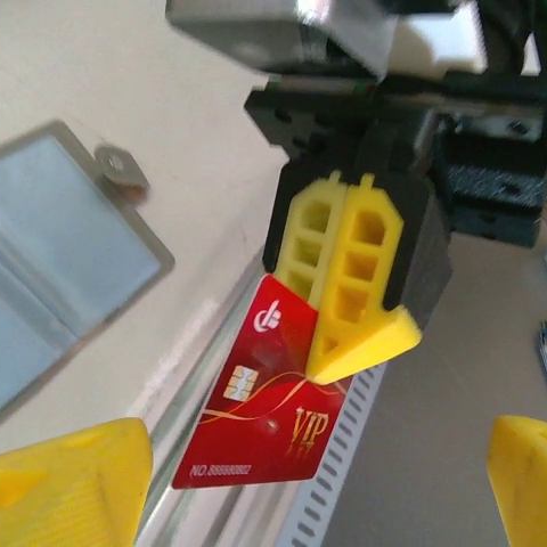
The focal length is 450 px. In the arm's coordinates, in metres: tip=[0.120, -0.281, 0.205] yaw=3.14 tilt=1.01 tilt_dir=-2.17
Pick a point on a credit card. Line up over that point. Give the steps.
Credit card: at (254, 422)
Where the gripper would land: (240, 437)
Gap right in the picture ≈ 0.005 m
Gap up in the picture ≈ 0.003 m
Picture right, in the arm's axes = (cos(yaw), sin(yaw)) = (cos(3.14), sin(3.14)) = (-1.000, 0.002)
Picture up, in the arm's axes = (-sin(yaw), cos(yaw)) = (-0.002, -1.000)
Move = gap right * picture right + gap up * picture up = 0.005 * (-1.000, 0.002) + 0.003 * (-0.002, -1.000) = (-0.005, -0.003) m
Goal = tip + move = (0.120, -0.281) + (-0.005, -0.003) = (0.115, -0.284) m
Length of the move = sqrt((-0.005)^2 + (-0.003)^2) = 0.006 m
Lined up already (within 0.02 m)? 0.006 < 0.02, so yes
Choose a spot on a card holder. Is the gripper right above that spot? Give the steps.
Card holder: at (26, 296)
Where the gripper would land: (240, 437)
Gap right in the picture ≈ -0.033 m
Gap up in the picture ≈ 0.063 m
Picture right, in the arm's axes = (cos(yaw), sin(yaw)) = (cos(3.14), sin(3.14)) = (-1.000, 0.002)
Picture up, in the arm's axes = (-sin(yaw), cos(yaw)) = (-0.002, -1.000)
Move = gap right * picture right + gap up * picture up = -0.033 * (-1.000, 0.002) + 0.063 * (-0.002, -1.000) = (0.033, -0.063) m
Goal = tip + move = (0.120, -0.281) + (0.033, -0.063) = (0.153, -0.344) m
Length of the move = sqrt(0.033^2 + (-0.063)^2) = 0.071 m
Lined up (within 0.02 m)? 0.071 >= 0.02, so no
